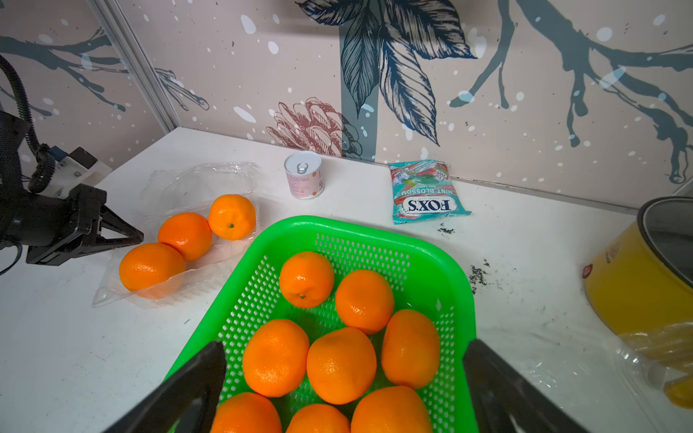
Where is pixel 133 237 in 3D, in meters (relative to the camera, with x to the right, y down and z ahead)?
(-0.324, 0.034, 0.371)

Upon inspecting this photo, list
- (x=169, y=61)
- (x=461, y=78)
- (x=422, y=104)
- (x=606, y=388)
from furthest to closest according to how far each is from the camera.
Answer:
1. (x=169, y=61)
2. (x=422, y=104)
3. (x=461, y=78)
4. (x=606, y=388)

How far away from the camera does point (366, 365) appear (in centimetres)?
25.0

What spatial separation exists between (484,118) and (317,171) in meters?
0.340

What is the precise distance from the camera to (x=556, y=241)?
416mm

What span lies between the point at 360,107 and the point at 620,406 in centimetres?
57.3

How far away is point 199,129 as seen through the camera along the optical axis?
0.744 meters

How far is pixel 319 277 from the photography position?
1.036ft

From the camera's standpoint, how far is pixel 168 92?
0.691 metres

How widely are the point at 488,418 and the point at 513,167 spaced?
1.814ft

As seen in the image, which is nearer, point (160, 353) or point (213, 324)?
point (213, 324)

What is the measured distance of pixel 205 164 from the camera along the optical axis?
59.2cm

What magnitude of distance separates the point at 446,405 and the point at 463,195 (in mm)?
370

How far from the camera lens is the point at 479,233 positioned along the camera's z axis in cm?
43.4

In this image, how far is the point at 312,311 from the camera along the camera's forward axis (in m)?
0.345

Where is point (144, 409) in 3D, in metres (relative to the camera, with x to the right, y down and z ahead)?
(-0.051, 0.047, 0.062)

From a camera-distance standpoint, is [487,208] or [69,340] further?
[487,208]

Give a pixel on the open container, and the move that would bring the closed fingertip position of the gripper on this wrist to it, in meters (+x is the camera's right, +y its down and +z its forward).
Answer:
(195, 180), offset (-0.344, -0.122, 0.462)
